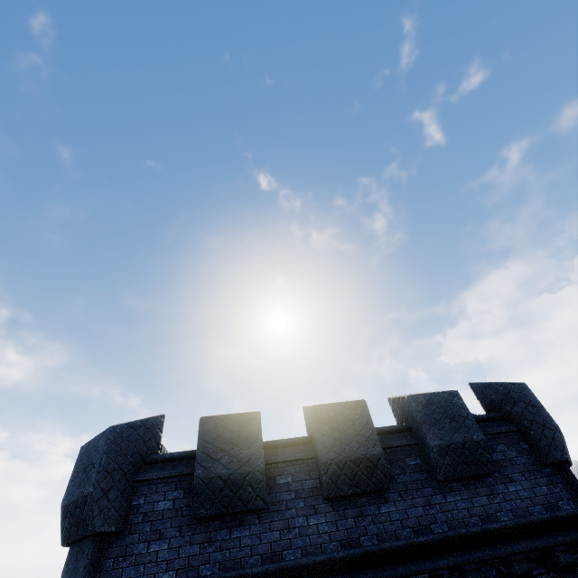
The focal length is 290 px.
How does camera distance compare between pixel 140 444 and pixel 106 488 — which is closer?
pixel 106 488

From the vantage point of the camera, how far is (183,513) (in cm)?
568

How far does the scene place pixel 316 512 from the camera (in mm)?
5824

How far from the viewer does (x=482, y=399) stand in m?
8.04

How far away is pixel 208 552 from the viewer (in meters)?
5.30

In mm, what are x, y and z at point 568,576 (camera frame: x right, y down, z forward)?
(5471, 5630, 5656)

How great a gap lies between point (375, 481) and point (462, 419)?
105 inches

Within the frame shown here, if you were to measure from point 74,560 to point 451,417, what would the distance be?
26.6 ft

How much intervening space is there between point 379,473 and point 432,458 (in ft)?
4.28

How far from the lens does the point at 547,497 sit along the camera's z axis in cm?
628

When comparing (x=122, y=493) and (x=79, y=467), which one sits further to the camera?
(x=79, y=467)

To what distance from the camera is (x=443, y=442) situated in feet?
21.2

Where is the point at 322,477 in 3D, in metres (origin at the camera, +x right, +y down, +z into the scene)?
(0.70, 3.88, 5.95)

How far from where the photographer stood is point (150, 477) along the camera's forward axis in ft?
19.6

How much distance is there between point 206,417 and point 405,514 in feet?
15.1

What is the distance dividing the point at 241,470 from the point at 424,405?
451cm

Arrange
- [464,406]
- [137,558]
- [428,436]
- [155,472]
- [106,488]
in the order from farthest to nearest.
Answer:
1. [464,406]
2. [428,436]
3. [155,472]
4. [106,488]
5. [137,558]

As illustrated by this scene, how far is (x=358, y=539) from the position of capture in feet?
18.3

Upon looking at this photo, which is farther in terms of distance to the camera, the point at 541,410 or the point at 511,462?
the point at 541,410

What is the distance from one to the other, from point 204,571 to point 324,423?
335 centimetres

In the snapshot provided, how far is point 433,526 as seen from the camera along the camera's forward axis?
579 cm

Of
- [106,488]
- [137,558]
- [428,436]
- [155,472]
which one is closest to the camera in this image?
[137,558]

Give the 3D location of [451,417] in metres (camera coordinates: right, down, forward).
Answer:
(3.86, 3.06, 6.88)
